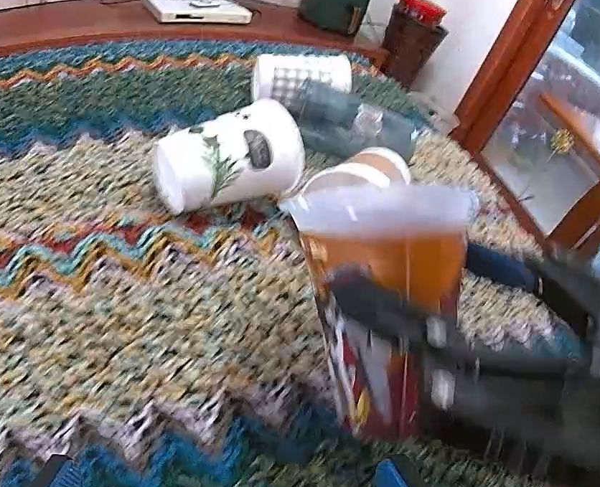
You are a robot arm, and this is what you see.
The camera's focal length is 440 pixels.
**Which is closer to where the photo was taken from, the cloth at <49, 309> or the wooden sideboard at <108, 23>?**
cloth

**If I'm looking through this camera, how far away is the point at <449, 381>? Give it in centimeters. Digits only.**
11.3

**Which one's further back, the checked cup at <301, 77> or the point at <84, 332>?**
checked cup at <301, 77>

